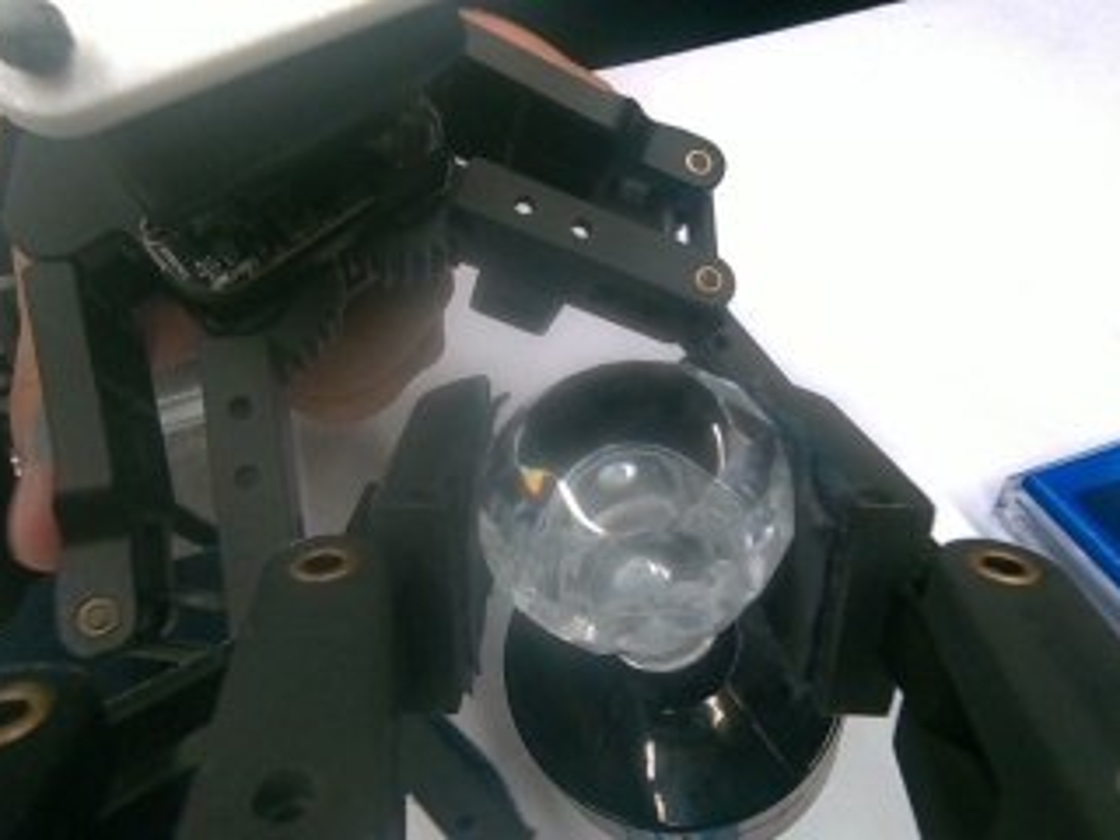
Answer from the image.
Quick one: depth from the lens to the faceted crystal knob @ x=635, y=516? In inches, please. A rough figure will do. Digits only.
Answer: 3
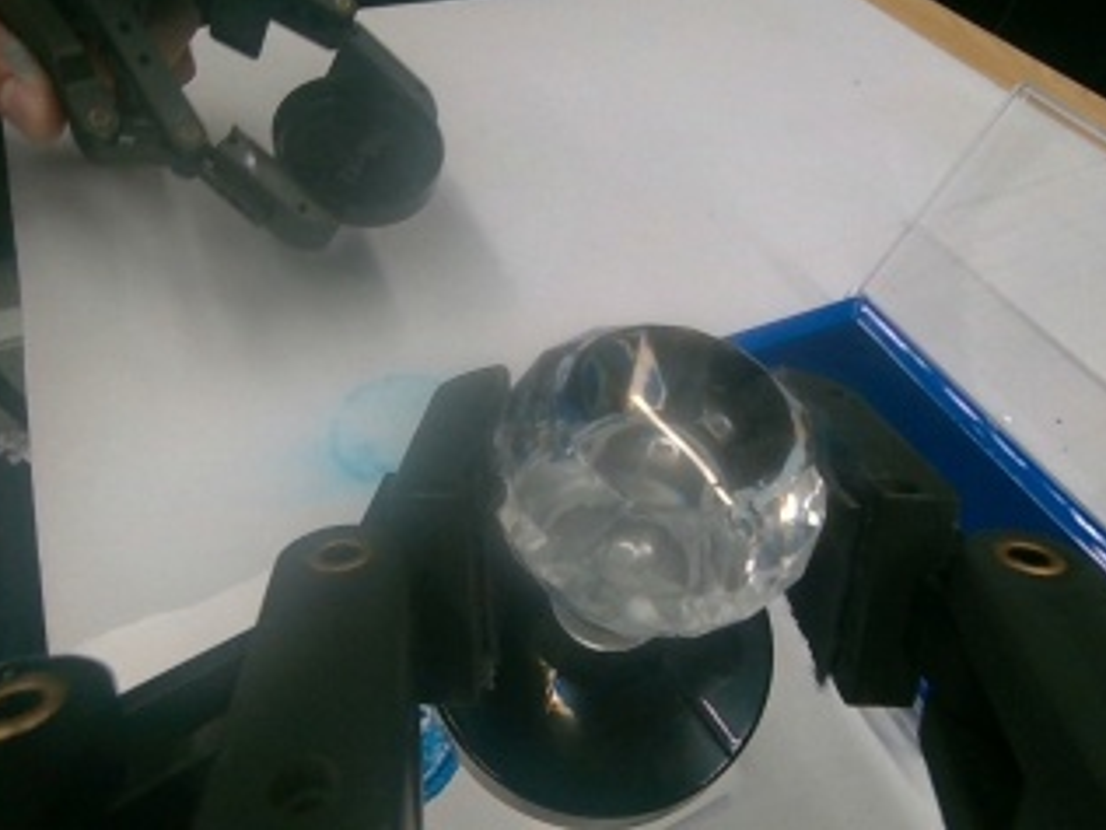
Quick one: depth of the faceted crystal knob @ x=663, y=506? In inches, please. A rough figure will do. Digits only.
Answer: 3
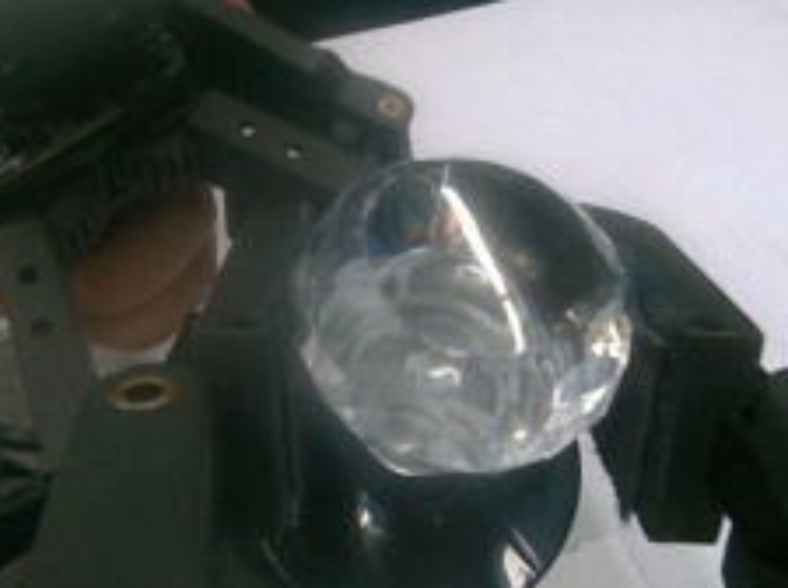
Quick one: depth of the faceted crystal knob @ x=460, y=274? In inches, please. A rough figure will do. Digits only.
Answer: 3
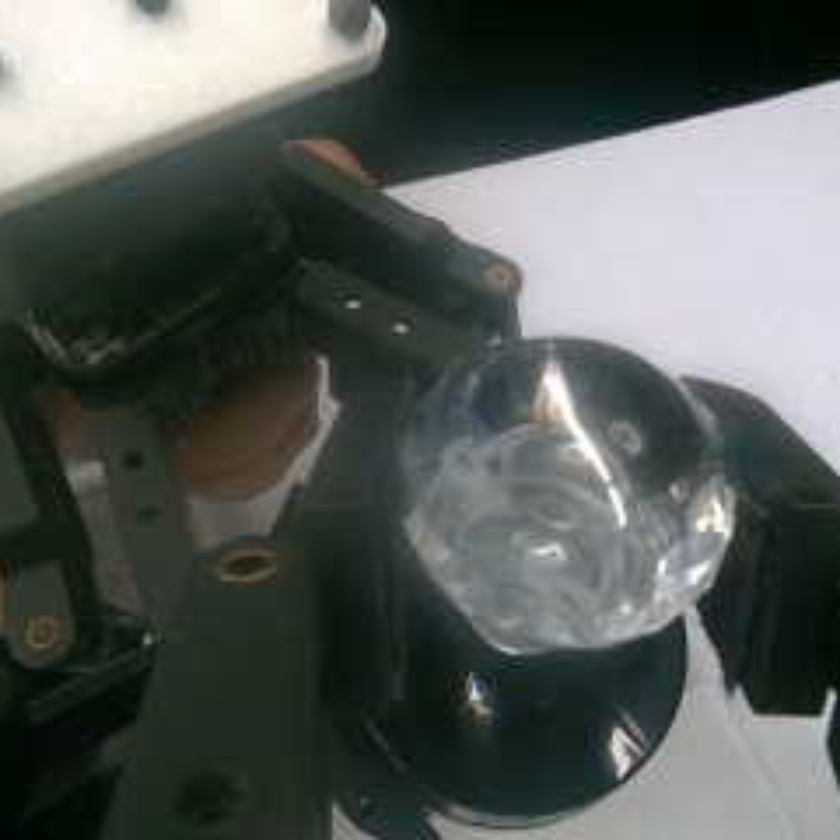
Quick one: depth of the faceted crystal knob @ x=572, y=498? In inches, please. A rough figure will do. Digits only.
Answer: 3
